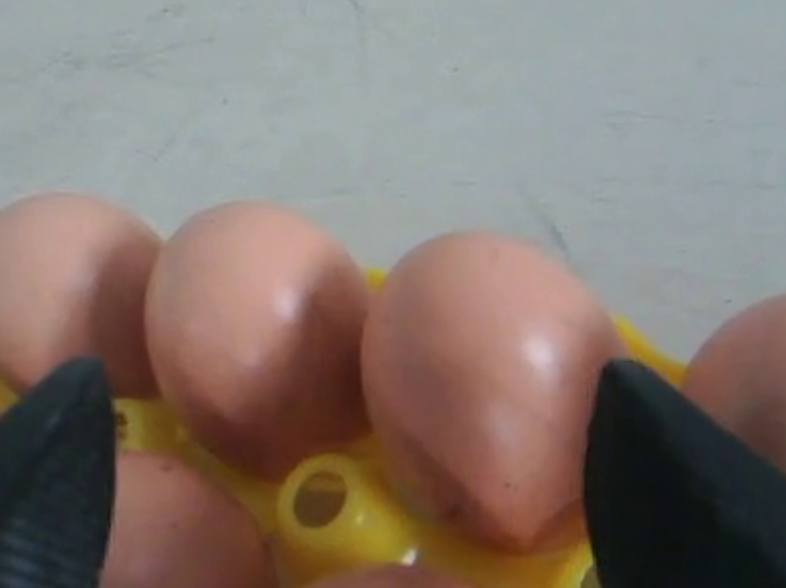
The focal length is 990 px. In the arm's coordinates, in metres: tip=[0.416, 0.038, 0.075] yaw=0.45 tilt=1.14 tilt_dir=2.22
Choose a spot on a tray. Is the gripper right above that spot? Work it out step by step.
Tray: at (323, 496)
Where the gripper would land: (461, 557)
Error right in the picture ≈ -0.023 m
Error up in the picture ≈ 0.014 m
Picture right, in the arm's axes = (cos(yaw), sin(yaw)) = (cos(0.45), sin(0.45)) = (0.900, 0.435)
Picture up, in the arm's axes = (-sin(yaw), cos(yaw)) = (-0.435, 0.900)
Move = error right * picture right + error up * picture up = -0.023 * (0.900, 0.435) + 0.014 * (-0.435, 0.900) = (-0.027, 0.003) m
Goal = tip + move = (0.416, 0.038) + (-0.027, 0.003) = (0.389, 0.041) m
Length of the move = sqrt((-0.027)^2 + 0.003^2) = 0.027 m
Lined up (within 0.02 m)? 0.027 >= 0.02, so no
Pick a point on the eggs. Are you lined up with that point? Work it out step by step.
Eggs: at (484, 387)
Where the gripper would land: (461, 557)
Error right in the picture ≈ 0.010 m
Error up in the picture ≈ 0.015 m
Picture right, in the arm's axes = (cos(yaw), sin(yaw)) = (cos(0.45), sin(0.45)) = (0.900, 0.435)
Picture up, in the arm's axes = (-sin(yaw), cos(yaw)) = (-0.435, 0.900)
Move = error right * picture right + error up * picture up = 0.010 * (0.900, 0.435) + 0.015 * (-0.435, 0.900) = (0.002, 0.018) m
Goal = tip + move = (0.416, 0.038) + (0.002, 0.018) = (0.418, 0.056) m
Length of the move = sqrt(0.002^2 + 0.018^2) = 0.018 m
Lined up (within 0.02 m)? 0.018 < 0.02, so yes
